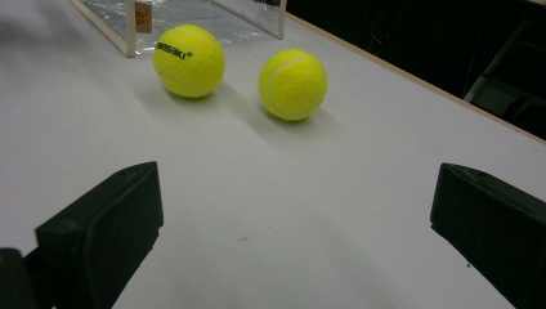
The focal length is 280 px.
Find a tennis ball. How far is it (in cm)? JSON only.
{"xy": [188, 53], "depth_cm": 23.9}
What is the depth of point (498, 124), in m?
0.377
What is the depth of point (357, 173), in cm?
24.4
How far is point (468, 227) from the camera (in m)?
0.076
